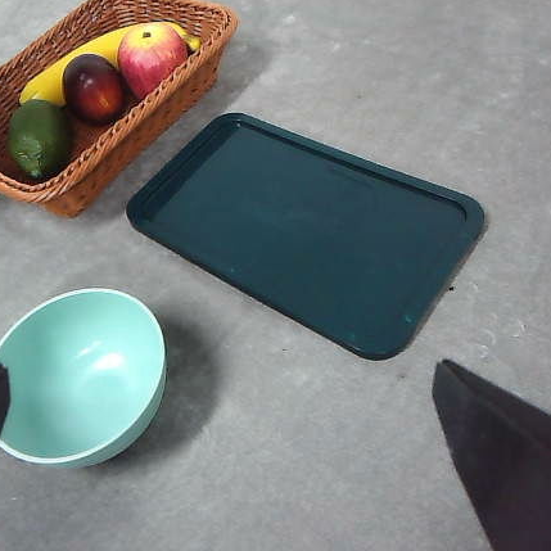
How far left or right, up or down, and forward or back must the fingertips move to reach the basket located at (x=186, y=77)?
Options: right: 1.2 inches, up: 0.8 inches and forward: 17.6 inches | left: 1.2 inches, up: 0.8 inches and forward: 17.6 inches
left: 1.2 inches, up: 0.8 inches and forward: 17.6 inches
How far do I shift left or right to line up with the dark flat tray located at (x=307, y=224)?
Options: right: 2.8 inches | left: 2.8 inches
right: 2.8 inches
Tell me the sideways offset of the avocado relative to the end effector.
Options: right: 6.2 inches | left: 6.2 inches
left: 6.2 inches
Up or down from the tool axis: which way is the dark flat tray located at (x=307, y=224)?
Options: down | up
down
